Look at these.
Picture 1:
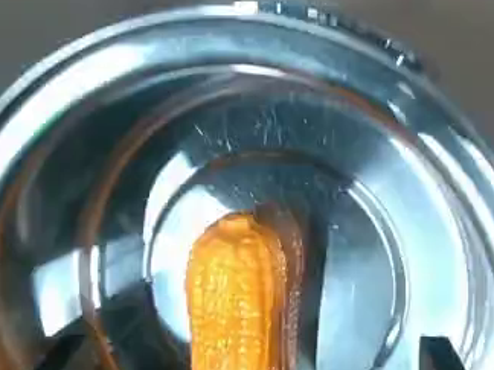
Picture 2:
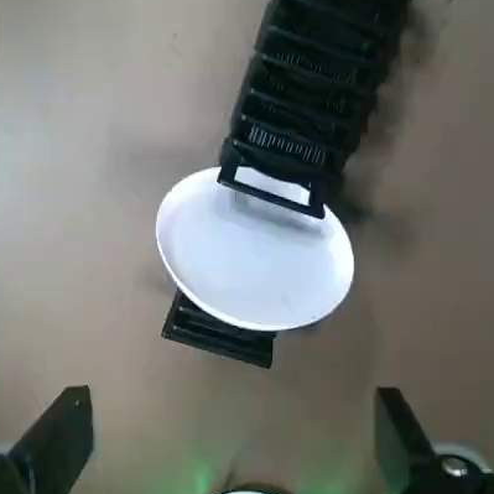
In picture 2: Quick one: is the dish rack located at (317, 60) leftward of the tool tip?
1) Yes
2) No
2) No
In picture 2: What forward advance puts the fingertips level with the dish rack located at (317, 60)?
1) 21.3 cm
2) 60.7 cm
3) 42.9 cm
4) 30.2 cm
4) 30.2 cm
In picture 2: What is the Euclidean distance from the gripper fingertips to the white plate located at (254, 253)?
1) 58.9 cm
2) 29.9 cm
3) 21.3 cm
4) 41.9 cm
2) 29.9 cm
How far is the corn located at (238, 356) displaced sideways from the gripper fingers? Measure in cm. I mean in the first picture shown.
left by 1.5 cm
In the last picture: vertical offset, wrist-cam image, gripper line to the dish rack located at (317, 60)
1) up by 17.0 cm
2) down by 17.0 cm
1) up by 17.0 cm
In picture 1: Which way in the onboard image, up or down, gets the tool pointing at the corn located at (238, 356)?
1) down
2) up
1) down
